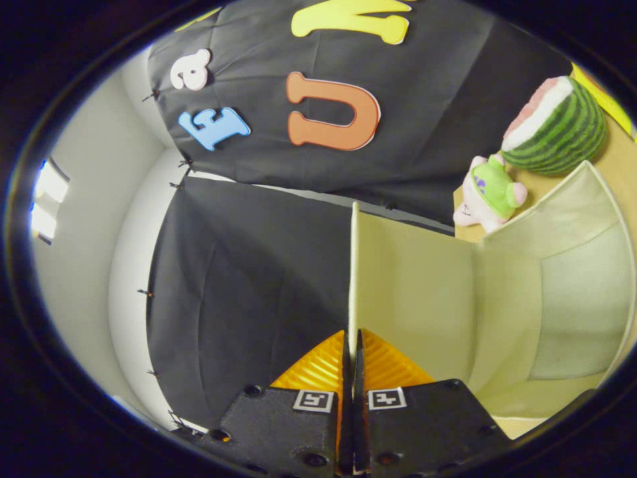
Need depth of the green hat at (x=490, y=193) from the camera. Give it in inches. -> I'd estimate 11.6in.
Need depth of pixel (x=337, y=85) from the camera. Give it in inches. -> I'd estimate 15.9in.
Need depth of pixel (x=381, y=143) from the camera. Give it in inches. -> I'd estimate 22.1in.
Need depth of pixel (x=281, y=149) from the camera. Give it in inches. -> I'd estimate 27.6in.
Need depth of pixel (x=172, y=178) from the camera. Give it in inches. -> I'd estimate 35.0in.
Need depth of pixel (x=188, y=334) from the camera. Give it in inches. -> I'd estimate 23.5in.
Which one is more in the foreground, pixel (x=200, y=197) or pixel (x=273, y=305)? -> It's pixel (x=273, y=305).
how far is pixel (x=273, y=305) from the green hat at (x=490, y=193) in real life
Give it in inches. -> About 28.4in apart.
